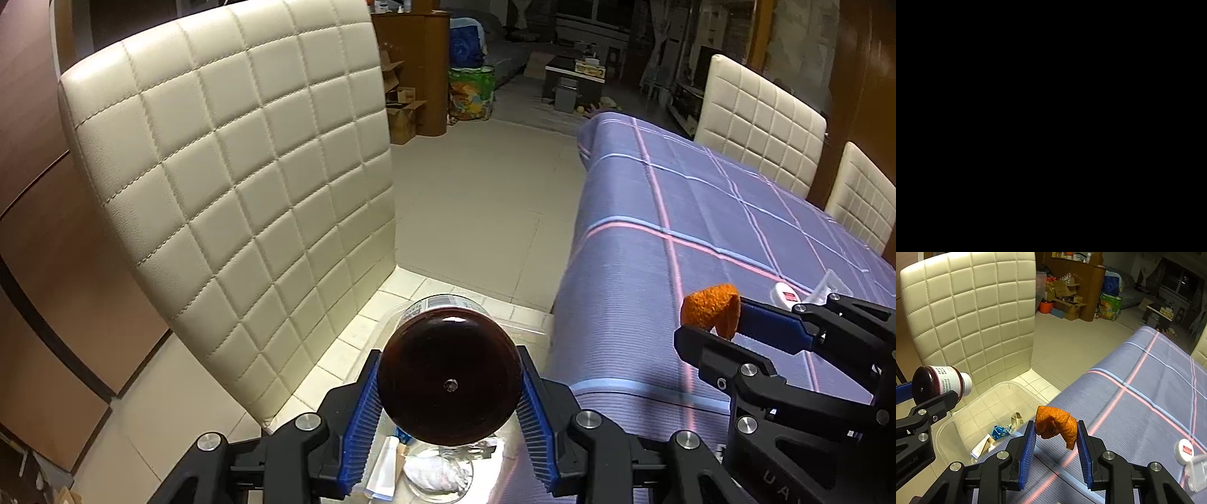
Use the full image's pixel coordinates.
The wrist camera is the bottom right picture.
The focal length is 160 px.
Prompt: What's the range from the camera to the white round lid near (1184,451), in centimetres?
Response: 14.5 centimetres.

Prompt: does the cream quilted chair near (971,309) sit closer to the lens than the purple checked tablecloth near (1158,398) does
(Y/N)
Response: N.

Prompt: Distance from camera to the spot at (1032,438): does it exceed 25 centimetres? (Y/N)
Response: N.

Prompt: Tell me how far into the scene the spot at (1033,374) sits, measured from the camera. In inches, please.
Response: 26.1 inches.

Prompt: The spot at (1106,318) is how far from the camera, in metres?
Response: 2.338 metres.

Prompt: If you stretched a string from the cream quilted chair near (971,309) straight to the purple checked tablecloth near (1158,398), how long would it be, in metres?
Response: 0.465 metres.

